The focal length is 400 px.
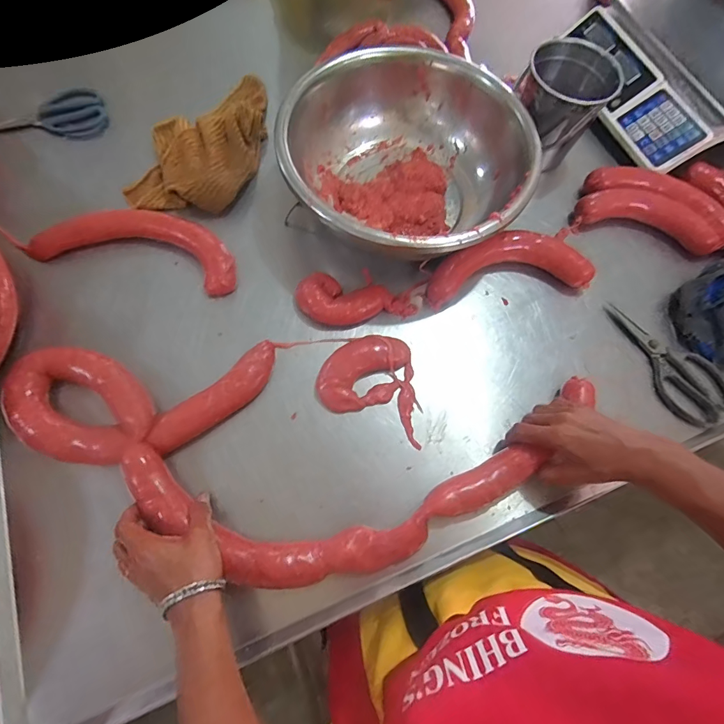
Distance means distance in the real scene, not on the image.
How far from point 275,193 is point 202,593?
54.3 centimetres

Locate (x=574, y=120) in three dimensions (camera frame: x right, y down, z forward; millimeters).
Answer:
(309, -350, 582)

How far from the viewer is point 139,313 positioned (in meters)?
0.56

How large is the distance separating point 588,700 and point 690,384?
497 millimetres

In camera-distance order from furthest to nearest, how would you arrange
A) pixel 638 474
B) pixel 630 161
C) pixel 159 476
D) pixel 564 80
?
pixel 630 161
pixel 564 80
pixel 159 476
pixel 638 474

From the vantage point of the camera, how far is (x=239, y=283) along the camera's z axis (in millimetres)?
578

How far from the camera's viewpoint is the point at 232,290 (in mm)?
560

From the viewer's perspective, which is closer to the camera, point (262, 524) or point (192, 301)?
point (262, 524)

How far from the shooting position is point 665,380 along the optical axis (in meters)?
0.56

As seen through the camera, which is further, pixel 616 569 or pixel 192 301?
pixel 616 569

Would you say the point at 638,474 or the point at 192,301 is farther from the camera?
the point at 192,301

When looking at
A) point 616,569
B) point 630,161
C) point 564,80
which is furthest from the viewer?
point 616,569

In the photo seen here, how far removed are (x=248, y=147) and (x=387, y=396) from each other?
435 millimetres

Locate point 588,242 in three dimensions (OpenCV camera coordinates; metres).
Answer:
(0.347, -0.182, 0.612)

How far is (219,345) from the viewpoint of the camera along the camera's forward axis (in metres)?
0.54

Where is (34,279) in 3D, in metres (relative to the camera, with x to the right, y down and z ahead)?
(-0.455, -0.114, 0.556)

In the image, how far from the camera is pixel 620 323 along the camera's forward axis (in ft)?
1.93

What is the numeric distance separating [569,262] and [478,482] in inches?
13.74

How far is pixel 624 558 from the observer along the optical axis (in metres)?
1.26

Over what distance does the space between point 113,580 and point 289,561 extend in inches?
7.35

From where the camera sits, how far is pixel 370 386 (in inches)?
21.14

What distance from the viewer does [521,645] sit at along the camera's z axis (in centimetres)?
27.0

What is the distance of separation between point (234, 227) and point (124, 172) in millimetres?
196
